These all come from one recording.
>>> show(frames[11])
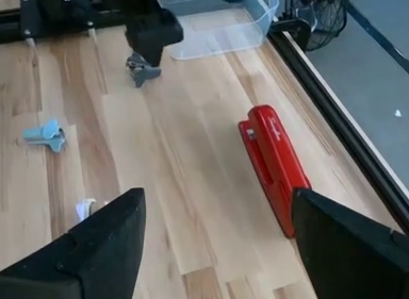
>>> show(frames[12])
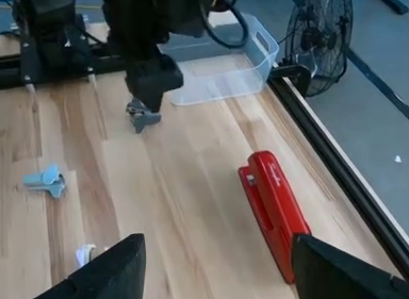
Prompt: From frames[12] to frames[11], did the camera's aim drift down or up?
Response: Down

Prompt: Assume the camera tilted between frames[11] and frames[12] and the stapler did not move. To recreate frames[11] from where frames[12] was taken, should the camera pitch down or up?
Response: Down

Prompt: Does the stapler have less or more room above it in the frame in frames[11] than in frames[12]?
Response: Less

